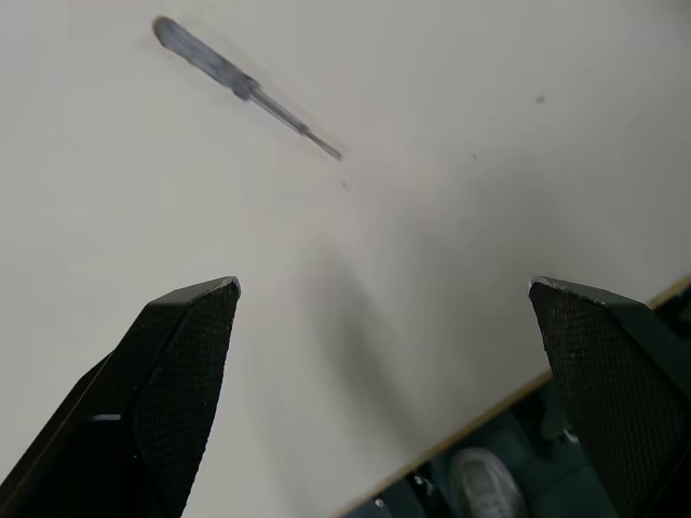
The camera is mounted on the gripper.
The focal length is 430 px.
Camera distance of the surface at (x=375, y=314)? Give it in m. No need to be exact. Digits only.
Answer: 0.18
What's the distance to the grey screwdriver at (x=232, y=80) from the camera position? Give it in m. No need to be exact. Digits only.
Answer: 0.22
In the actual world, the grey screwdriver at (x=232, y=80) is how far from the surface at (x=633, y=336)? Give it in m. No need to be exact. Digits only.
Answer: 0.21
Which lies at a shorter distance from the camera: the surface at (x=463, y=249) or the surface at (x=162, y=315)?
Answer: surface at (x=162, y=315)
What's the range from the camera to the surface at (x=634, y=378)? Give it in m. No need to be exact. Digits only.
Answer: 0.06
